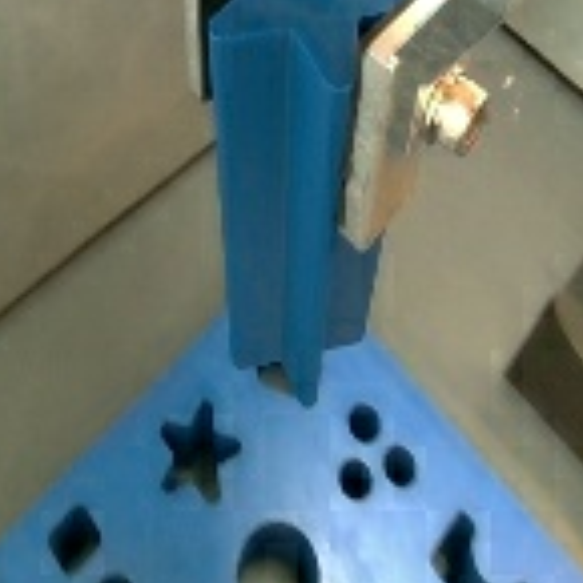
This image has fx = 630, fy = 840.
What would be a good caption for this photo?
A gripper holds a long blue ridged piece above a blue board with shaped holes.
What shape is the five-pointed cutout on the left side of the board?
A star
How much more distant than pixel (323, 444) is pixel (50, 271)? A rough figure will do.
Pixel (50, 271) is 0.08 metres farther back.
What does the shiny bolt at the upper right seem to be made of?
Metal
For pixel (58, 58) and pixel (199, 532), whose distance to the camera is larger?
That's pixel (58, 58).
how far the wide flat blue block @ (98, 544) from pixel (267, 223)
A rough figure will do.
Best guess: 0.26 metres.
